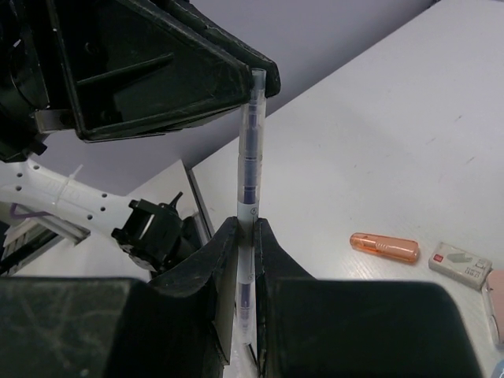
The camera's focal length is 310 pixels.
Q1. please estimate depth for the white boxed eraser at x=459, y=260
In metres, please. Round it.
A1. I'd say 0.34 metres.

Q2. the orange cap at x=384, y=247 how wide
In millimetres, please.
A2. That'd be about 26 millimetres.

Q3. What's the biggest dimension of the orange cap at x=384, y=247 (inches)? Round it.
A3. Looks like 3 inches.

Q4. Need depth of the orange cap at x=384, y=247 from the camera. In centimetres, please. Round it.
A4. It's roughly 39 centimetres from the lens.

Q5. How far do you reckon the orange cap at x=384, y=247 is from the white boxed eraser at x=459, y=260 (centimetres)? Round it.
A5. approx 8 centimetres

